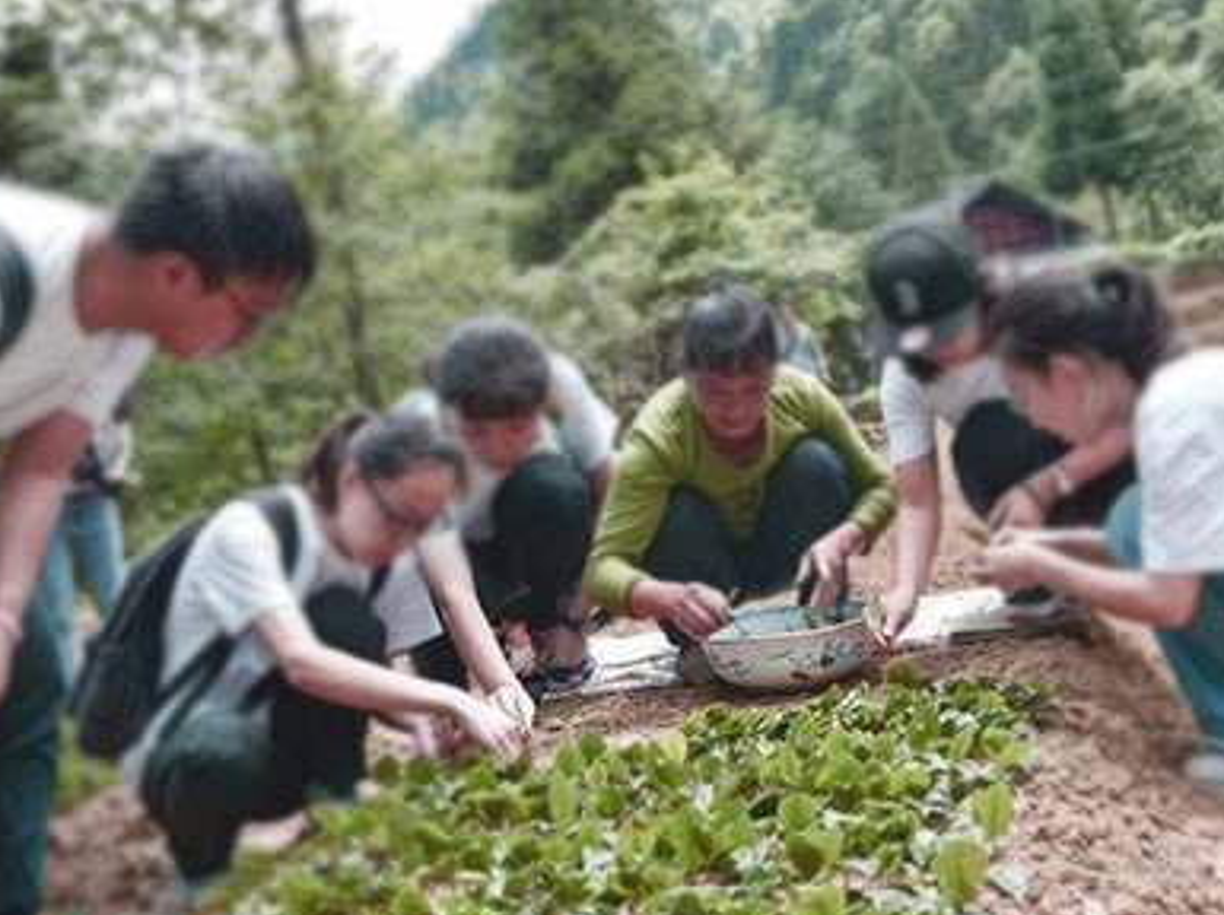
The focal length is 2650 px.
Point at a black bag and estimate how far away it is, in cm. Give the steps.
Location: (144, 643)
Edge pixels: (81, 745), (268, 490)
Size in pixels = √((268 − 81)² + (745 − 490)²) = 316 px
Physical size ≈ 42.2 cm
Depth = focal length × physical size / size in pixels = 2650 × 42.2 / 316 = 353.9 cm
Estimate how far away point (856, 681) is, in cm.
460.9
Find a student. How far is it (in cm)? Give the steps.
Location: (303, 646)
Edge pixels: (182, 881), (424, 424)
Size in pixels = √((424 − 182)² + (881 − 424)²) = 517 px
Physical size ≈ 69.9 cm
Depth = focal length × physical size / size in pixels = 2650 × 69.9 / 517 = 358.3 cm
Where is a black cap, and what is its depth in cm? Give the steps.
Location: (923, 281)
Edge pixels: (917, 354), (926, 208)
Size in pixels = √((926 − 917)² + (354 − 208)²) = 146 px
Physical size ≈ 22.1 cm
Depth = focal length × physical size / size in pixels = 2650 × 22.1 / 146 = 401.1 cm
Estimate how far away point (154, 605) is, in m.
3.503
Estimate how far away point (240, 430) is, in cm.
361.9
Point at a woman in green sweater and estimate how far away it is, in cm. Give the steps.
Location: (732, 481)
Edge pixels: (669, 637), (774, 316)
Size in pixels = √((774 − 669)² + (637 − 316)²) = 338 px
Physical size ≈ 60.0 cm
Depth = focal length × physical size / size in pixels = 2650 × 60.0 / 338 = 470.4 cm
